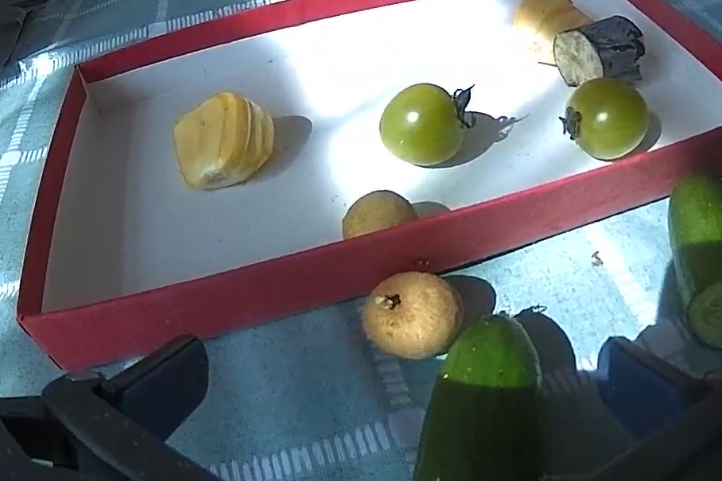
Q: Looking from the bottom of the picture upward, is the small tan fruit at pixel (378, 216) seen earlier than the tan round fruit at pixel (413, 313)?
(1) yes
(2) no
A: 2
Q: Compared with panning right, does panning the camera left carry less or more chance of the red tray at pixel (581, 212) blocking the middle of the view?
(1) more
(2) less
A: 2
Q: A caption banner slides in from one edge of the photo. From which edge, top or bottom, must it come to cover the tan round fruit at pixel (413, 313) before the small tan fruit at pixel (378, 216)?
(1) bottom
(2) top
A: 1
